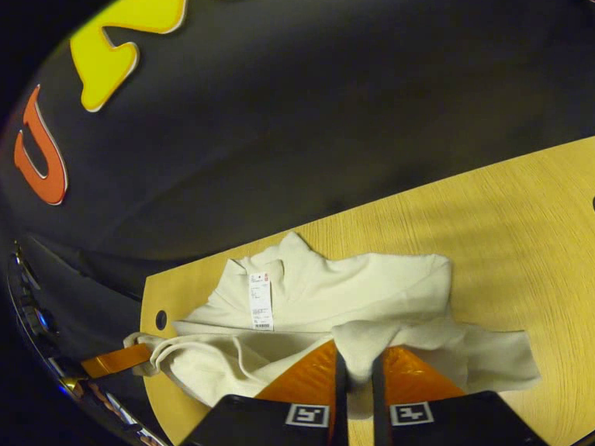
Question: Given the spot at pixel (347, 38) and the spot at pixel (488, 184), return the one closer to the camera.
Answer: Of the spot at pixel (347, 38) and the spot at pixel (488, 184), the shallower in depth is the spot at pixel (347, 38).

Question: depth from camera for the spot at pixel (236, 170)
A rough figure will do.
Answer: From where the picture was taken, the spot at pixel (236, 170) is about 34 cm away.

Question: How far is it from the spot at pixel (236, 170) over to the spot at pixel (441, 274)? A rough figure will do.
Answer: The straight-line distance between the spot at pixel (236, 170) and the spot at pixel (441, 274) is 32 cm.

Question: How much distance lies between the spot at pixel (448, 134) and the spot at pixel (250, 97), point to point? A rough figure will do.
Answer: The segment joining the spot at pixel (448, 134) and the spot at pixel (250, 97) has a length of 26 cm.

